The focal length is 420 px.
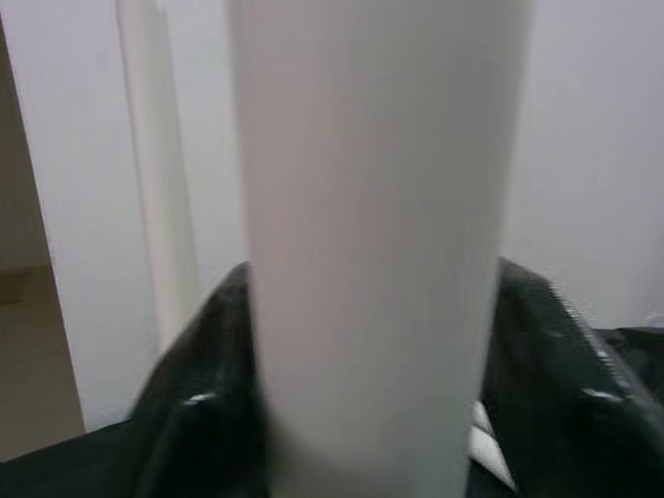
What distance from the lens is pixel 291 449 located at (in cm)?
6.1

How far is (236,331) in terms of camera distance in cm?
6.2

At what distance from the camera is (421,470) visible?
62 mm

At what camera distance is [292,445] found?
6.1 centimetres

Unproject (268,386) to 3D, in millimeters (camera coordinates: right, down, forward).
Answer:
(-10, 20, 61)

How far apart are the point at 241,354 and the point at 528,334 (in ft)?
0.14

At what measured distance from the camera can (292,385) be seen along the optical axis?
0.06 meters

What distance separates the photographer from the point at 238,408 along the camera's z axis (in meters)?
0.06

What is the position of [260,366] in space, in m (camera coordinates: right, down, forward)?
(-0.011, 0.017, 0.062)

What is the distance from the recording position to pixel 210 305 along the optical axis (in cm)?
6.8

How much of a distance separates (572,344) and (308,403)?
1.52 inches

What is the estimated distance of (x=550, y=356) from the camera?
0.06 meters

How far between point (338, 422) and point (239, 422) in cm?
1.3

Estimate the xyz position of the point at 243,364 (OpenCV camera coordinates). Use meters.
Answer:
(-0.013, 0.016, 0.058)

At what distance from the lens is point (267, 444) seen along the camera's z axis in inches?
2.44
